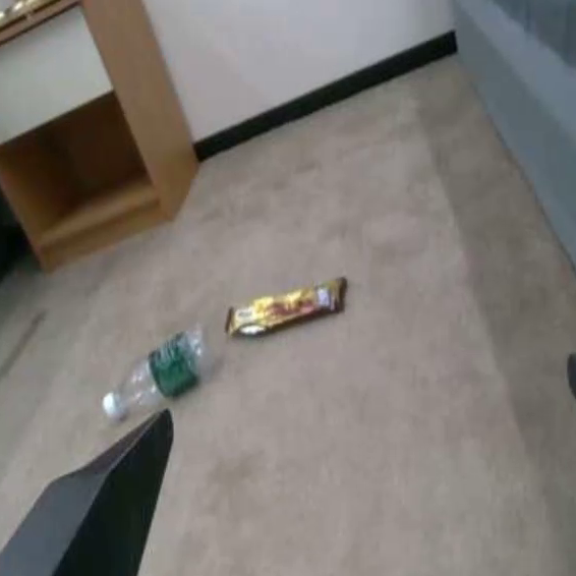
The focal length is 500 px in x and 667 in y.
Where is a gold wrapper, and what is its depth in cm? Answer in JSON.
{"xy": [267, 313], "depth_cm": 80.8}
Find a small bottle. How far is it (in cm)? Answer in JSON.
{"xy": [172, 369], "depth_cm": 73.8}
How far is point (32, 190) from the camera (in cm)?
132.8
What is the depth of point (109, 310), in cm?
105.9
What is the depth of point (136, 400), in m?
0.759
